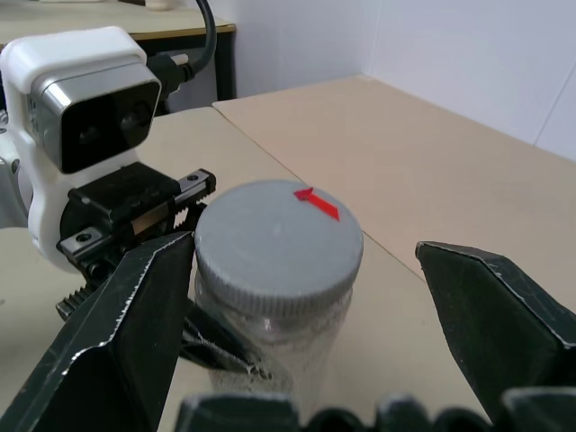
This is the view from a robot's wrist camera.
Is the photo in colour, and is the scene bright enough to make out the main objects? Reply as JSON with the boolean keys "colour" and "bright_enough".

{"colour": true, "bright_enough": true}

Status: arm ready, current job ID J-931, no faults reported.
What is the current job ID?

J-931

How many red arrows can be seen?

One

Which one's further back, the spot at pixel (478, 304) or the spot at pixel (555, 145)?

The spot at pixel (555, 145).

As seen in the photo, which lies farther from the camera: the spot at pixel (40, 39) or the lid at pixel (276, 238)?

The spot at pixel (40, 39).

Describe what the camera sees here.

A clear container with a round grey lid stands on a light wood-coloured table, between two dark gripper fingers. To the left is part of a white robot with a silver and black camera module and a black gripper. A pale wall is behind the table.

